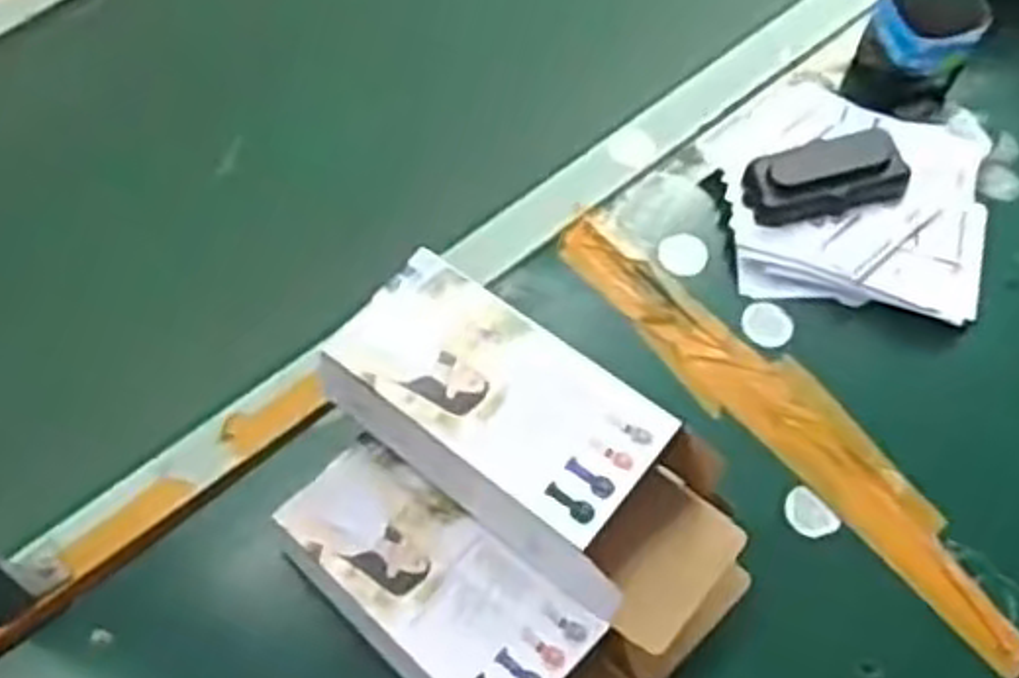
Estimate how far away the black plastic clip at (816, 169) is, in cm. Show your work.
Opposite edges: (742, 197), (905, 161)
Physical span ≈ 11.7 cm
Span in pixels = √((905 - 742)² + (197 - 161)²) = 167 px
Focal length ≈ 1170 px
Depth = focal length · physical span / span in pixels = 1170 · 11.7 / 167 = 82.0 cm
